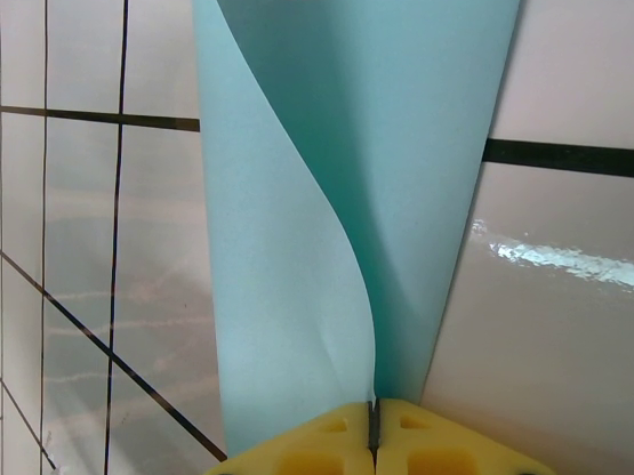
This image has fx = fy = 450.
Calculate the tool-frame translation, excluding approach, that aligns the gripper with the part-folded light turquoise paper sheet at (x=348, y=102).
0.2 in left / 2.4 in up
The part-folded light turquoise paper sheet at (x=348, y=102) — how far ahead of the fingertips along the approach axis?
1.1 in
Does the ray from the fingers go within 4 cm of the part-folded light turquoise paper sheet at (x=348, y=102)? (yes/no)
No
